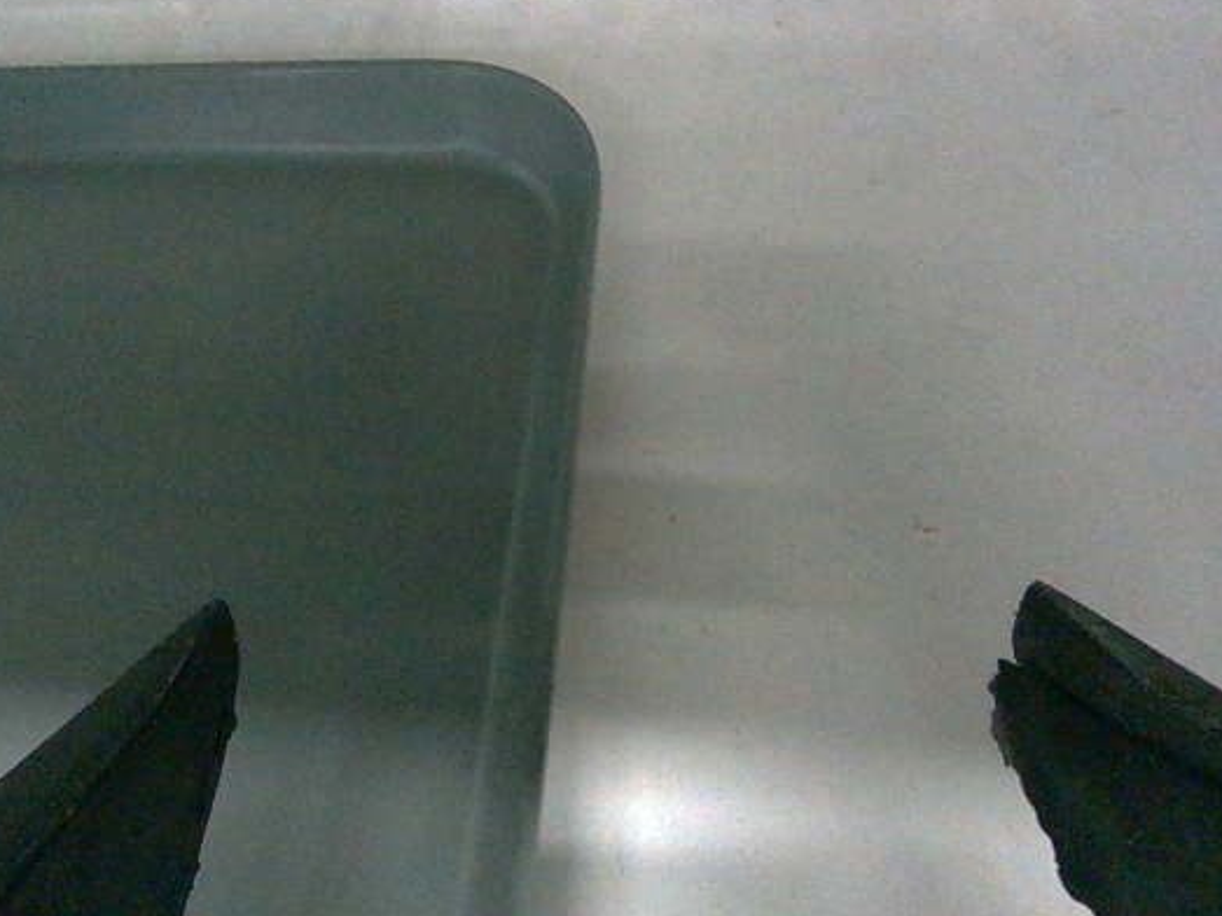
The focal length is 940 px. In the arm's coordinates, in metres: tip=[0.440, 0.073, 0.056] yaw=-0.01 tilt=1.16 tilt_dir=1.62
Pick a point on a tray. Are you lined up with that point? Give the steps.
Tray: at (248, 435)
Spot straight below the gripper: (623, 713)
Gap right in the image ~ -0.061 m
Gap up in the image ~ 0.048 m
Image right, in the arm's axes = (cos(yaw), sin(yaw)) = (cos(-0.01), sin(-0.01)) = (1.000, -0.010)
Image up, in the arm's axes = (-sin(yaw), cos(yaw)) = (0.010, 1.000)
Move = gap right * image right + gap up * image up = -0.061 * (1.000, -0.010) + 0.048 * (0.010, 1.000) = (-0.061, 0.049) m
New position = tip + move = (0.440, 0.073) + (-0.061, 0.049) = (0.379, 0.122) m
Length of the move = sqrt((-0.061)**2 + 0.049**2) = 0.078 m
Lined up (within 0.02 m)? 0.078 >= 0.02, so no
